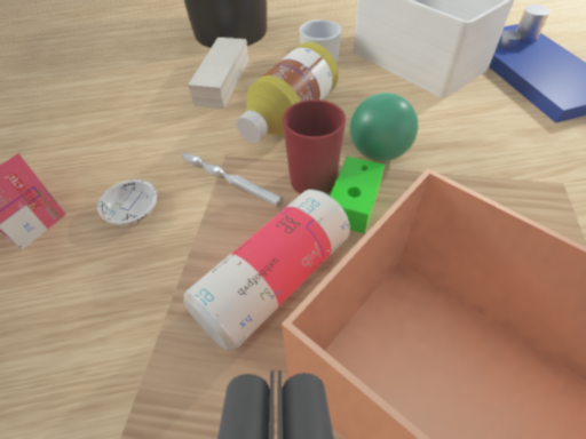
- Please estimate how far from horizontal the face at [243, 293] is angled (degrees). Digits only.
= 29
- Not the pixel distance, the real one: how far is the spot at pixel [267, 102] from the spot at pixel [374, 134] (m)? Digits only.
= 0.112
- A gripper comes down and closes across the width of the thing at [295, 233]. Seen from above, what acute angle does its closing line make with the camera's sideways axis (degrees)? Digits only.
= 45
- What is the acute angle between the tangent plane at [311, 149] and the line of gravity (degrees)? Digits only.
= 3
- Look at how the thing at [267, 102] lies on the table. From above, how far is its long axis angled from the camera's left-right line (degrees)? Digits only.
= 57
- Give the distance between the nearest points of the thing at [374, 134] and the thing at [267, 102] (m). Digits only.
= 0.050
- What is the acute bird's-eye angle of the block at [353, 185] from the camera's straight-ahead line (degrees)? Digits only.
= 22
